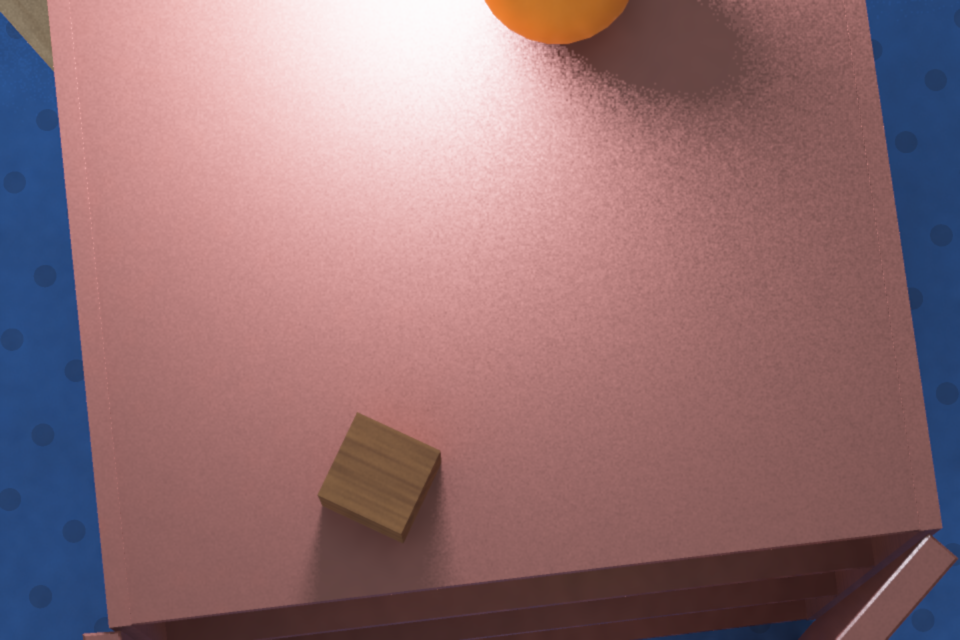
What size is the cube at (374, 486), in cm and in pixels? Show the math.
Actual size ≈ 3.6 cm
Opposite edges: (358, 522), (401, 432)
Size in the image = √((401 − 358)² + (522 − 432)²) = 100 px
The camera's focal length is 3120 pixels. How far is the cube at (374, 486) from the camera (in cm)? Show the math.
Depth = focal length × actual size ÷ size in the image = 3120 × 3.6 ÷ 100 = 112.3 cm
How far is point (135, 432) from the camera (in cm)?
114.8
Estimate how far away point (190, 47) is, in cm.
117.3
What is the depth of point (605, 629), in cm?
153.7
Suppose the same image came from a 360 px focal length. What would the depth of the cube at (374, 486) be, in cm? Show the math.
Depth = focal length × actual size ÷ size in the image = 360 × 3.6 ÷ 100 = 13.0 cm
